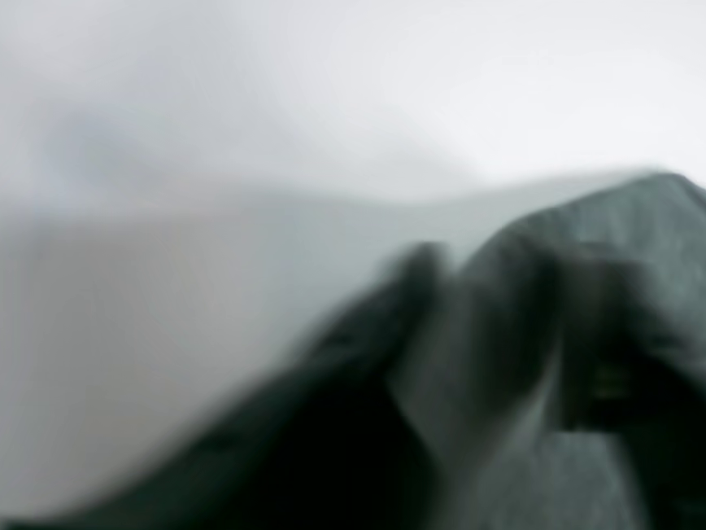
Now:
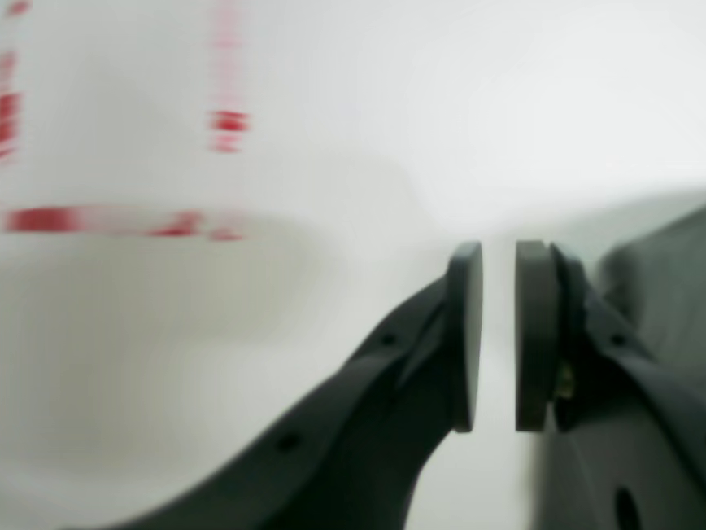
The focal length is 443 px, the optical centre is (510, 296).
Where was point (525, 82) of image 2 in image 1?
[329, 55]
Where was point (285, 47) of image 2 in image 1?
out of view
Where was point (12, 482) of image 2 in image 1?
out of view
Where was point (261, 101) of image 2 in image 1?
out of view
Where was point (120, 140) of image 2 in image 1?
out of view
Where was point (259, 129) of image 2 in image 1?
out of view
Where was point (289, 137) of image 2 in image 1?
out of view
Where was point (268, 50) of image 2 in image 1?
out of view
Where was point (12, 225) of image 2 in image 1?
out of view
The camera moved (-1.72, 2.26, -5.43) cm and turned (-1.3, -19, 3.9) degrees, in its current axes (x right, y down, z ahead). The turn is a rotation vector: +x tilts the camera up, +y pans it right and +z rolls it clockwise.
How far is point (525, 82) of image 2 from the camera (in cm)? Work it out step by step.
Same point in image 1: (329, 55)
Lens distortion: small
Without the rotation = (329, 55) rotated by (1.3, 19, -3.9) degrees = (469, 69)
Shift in x = 469 − 525 = -56 px
Pixels from centre = 469 − 510 = -41 px
Depth = (focal length × move right − pixels from centre × move ahead) ÷ shift = (443 × (-1.72) − (-41) × (-5.43)) ÷ (-56) = (-761.96 − 222.63) ÷ (-56) = -984.59 ÷ (-56) = 17.6 cm
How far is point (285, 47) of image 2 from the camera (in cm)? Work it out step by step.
Same point in image 1: out of view, so can't triangulate
Depth ≈ 16.6 cm
